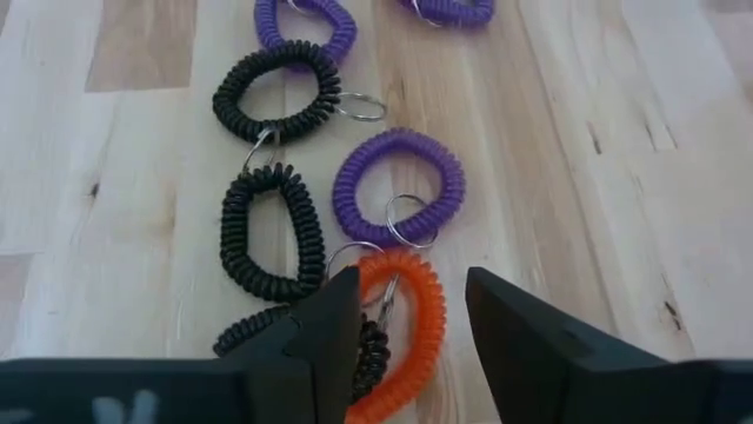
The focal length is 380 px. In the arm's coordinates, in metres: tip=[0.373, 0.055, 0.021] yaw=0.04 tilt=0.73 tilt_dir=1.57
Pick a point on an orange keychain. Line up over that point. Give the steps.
Orange keychain: pixel (380, 265)
Where the gripper would land: (401, 299)
Offset right in the picture ≈ -0.009 m
Offset up in the picture ≈ 0.011 m
Picture right, in the arm's axes = (cos(yaw), sin(yaw)) = (cos(0.04), sin(0.04)) = (0.999, 0.040)
Picture up, in the arm's axes = (-sin(yaw), cos(yaw)) = (-0.040, 0.999)
Move = offset right · picture right + offset up · picture up = -0.009 · (0.999, 0.040) + 0.011 · (-0.040, 0.999) = (-0.009, 0.011) m
Goal = tip + move = (0.373, 0.055) + (-0.009, 0.011) = (0.364, 0.066) m
Distance to move = √((-0.009)² + 0.011²) = 0.014 m
Lined up before moving (within 0.02 m)? 0.014 < 0.02, so yes
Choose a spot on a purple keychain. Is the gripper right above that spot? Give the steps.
Purple keychain: pixel (414, 229)
Where the gripper would land: (401, 299)
Offset right in the picture ≈ 0.005 m
Offset up in the picture ≈ 0.026 m
Picture right, in the arm's axes = (cos(yaw), sin(yaw)) = (cos(0.04), sin(0.04)) = (0.999, 0.040)
Picture up, in the arm's axes = (-sin(yaw), cos(yaw)) = (-0.040, 0.999)
Move = offset right · picture right + offset up · picture up = 0.005 · (0.999, 0.040) + 0.026 · (-0.040, 0.999) = (0.004, 0.026) m
Goal = tip + move = (0.373, 0.055) + (0.004, 0.026) = (0.377, 0.081) m
Distance to move = √(0.004² + 0.026²) = 0.026 m
Lined up (within 0.02 m)? 0.026 ≥ 0.02, so no
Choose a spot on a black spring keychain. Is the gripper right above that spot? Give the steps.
Black spring keychain: pixel (278, 289)
Where the gripper would land: (401, 299)
Offset right in the picture ≈ -0.046 m
Offset up in the picture ≈ 0.003 m
Picture right, in the arm's axes = (cos(yaw), sin(yaw)) = (cos(0.04), sin(0.04)) = (0.999, 0.040)
Picture up, in the arm's axes = (-sin(yaw), cos(yaw)) = (-0.040, 0.999)
Move = offset right · picture right + offset up · picture up = -0.046 · (0.999, 0.040) + 0.003 · (-0.040, 0.999) = (-0.046, 0.001) m
Goal = tip + move = (0.373, 0.055) + (-0.046, 0.001) = (0.327, 0.056) m
Distance to move = √((-0.046)² + 0.001²) = 0.046 m
Lined up (within 0.02 m)? 0.046 ≥ 0.02, so no
